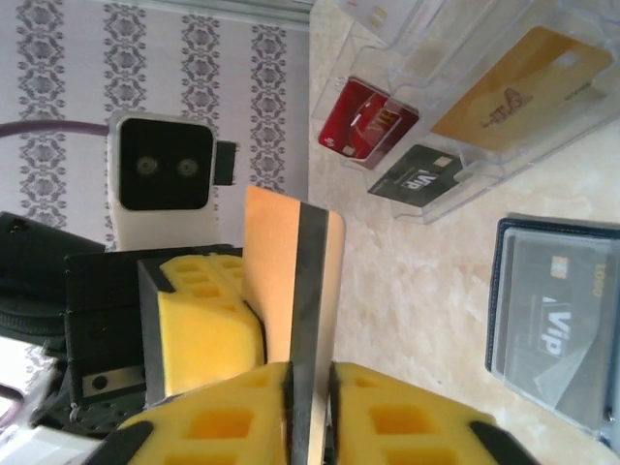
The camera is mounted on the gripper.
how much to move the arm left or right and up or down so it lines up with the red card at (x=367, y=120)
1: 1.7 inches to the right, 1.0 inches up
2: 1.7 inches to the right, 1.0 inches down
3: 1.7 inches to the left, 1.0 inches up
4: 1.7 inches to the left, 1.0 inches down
1
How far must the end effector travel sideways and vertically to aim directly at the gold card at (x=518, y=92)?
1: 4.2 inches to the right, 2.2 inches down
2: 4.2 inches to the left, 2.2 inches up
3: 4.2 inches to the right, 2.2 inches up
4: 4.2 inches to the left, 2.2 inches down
3
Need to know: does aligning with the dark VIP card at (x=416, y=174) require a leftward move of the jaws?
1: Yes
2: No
2
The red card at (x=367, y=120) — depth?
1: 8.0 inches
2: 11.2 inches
2
